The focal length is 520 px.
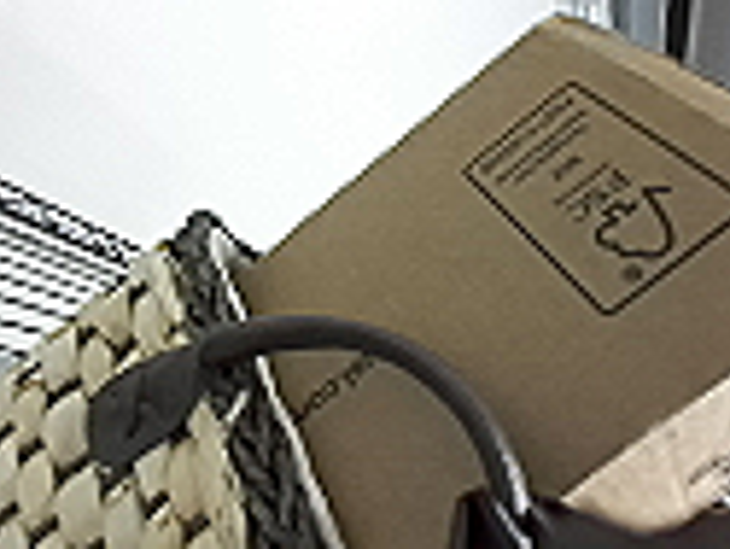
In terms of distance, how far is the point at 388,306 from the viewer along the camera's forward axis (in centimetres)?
15.2

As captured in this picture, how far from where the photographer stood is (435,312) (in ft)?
0.470

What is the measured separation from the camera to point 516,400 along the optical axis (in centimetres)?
12.3

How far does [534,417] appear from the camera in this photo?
12.0cm

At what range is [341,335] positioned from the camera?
13.2 cm

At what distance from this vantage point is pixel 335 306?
16.2 cm

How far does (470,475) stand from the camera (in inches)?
5.01

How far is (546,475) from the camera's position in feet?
0.377

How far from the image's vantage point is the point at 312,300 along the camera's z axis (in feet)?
0.552
